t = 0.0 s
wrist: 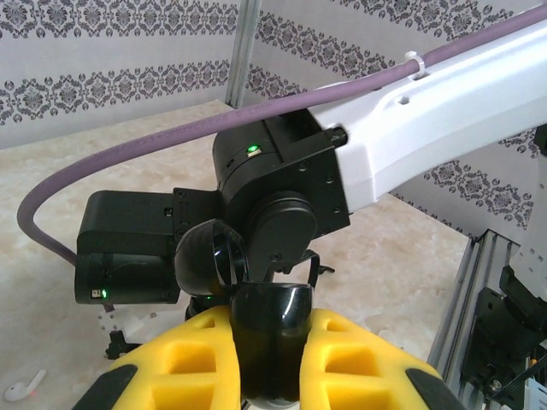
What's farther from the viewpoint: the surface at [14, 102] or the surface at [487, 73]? The surface at [14, 102].
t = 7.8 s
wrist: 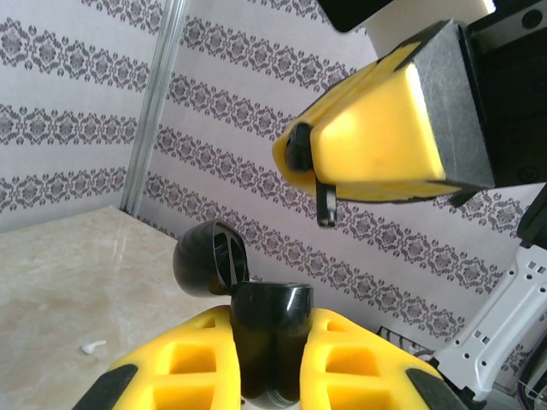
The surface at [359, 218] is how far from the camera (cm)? 75.2 centimetres.
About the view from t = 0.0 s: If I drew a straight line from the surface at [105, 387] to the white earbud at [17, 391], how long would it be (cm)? 34.2 centimetres.
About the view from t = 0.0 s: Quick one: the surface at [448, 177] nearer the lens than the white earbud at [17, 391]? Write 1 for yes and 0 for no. 0
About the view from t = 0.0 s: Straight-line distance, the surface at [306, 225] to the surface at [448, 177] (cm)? 68.2 centimetres.
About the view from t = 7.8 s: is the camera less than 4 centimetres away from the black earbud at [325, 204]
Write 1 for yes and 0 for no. 0
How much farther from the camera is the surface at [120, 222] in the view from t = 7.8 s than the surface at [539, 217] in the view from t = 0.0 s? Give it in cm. 49.7 centimetres.
